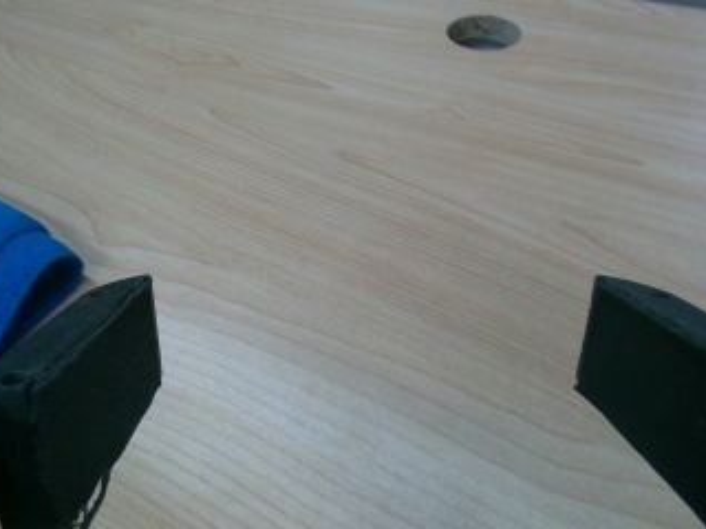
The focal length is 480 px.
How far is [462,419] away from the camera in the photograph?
17.0 centimetres

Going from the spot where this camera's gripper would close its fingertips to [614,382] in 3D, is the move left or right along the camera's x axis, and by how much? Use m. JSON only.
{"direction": "right", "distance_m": 0.043}

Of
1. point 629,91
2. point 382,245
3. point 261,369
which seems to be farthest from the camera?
point 629,91

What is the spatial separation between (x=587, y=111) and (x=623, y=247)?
101mm

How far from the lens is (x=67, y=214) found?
23.8 cm

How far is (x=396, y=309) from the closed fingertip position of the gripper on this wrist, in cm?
8.8

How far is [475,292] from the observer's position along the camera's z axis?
7.99 inches

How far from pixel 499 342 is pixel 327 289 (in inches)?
2.84

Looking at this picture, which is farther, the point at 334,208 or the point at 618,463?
the point at 334,208

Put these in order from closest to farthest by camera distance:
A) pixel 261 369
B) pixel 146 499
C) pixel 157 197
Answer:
pixel 146 499, pixel 261 369, pixel 157 197

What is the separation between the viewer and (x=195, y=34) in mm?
349

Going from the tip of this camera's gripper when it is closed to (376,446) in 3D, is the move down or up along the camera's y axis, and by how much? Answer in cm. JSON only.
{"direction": "down", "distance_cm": 5.6}

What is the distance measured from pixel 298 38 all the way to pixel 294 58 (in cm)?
2.7

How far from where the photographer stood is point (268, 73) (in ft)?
1.023

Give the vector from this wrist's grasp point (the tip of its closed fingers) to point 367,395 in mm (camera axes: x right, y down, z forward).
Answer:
(2, 42, 63)

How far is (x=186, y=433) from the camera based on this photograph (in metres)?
0.168

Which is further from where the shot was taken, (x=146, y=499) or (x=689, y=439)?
(x=146, y=499)

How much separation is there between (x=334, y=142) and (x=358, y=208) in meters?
0.053

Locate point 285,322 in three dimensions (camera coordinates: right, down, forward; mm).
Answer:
(-28, 24, 195)

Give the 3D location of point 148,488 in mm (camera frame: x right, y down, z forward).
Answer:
(-69, 76, 157)

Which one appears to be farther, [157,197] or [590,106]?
[590,106]

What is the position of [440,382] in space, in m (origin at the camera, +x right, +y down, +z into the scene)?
(0.032, 0.044, 0.179)

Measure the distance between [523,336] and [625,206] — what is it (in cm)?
9.2

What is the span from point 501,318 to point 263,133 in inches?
6.56

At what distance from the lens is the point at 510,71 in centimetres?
30.3

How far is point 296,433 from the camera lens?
0.168 metres

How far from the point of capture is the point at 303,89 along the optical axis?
29.9 centimetres
